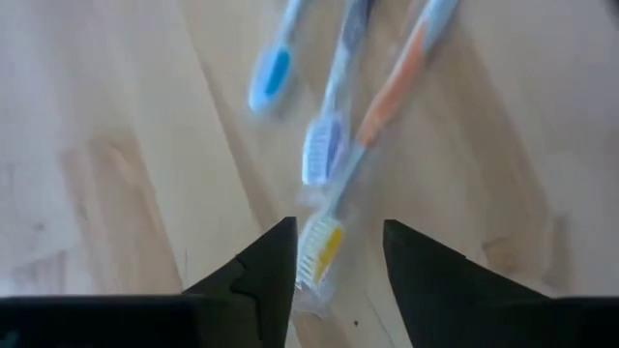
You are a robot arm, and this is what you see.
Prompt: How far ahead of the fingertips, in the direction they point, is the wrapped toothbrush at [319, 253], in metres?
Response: 0.04m or so.

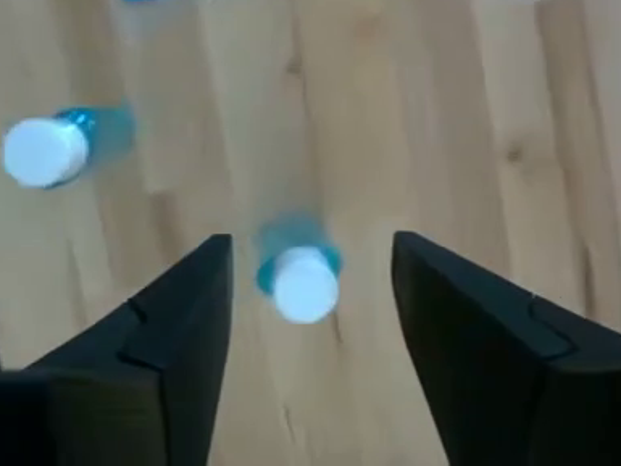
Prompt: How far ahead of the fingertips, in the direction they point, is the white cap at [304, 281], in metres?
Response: 0.06m or so.

